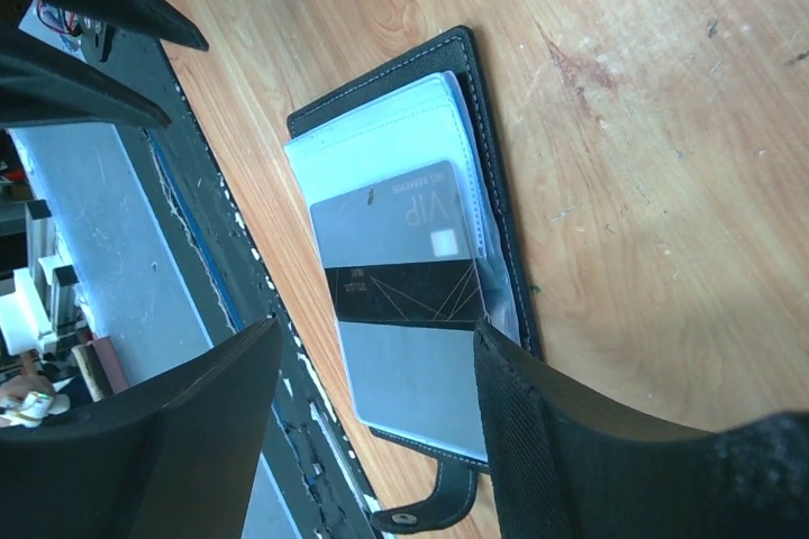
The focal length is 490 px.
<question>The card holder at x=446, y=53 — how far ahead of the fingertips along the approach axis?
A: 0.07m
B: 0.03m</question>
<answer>A</answer>
